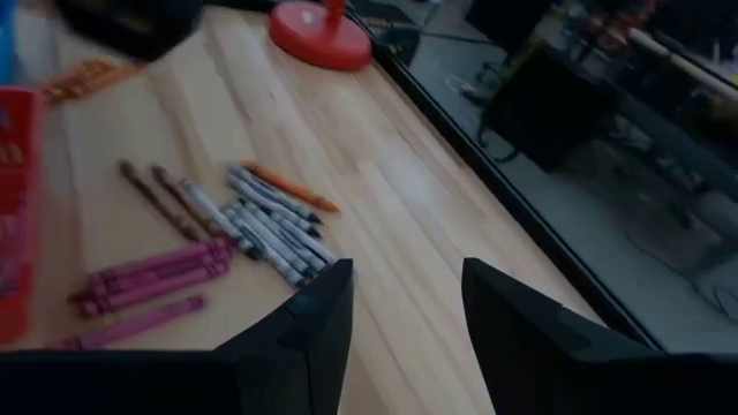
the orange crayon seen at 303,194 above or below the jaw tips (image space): above
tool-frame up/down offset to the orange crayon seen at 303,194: 4.6 cm down
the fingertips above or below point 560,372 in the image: above
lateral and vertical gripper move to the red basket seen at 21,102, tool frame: 22.5 cm left; 3.8 cm up
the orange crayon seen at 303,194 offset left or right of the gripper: 7.2 cm left
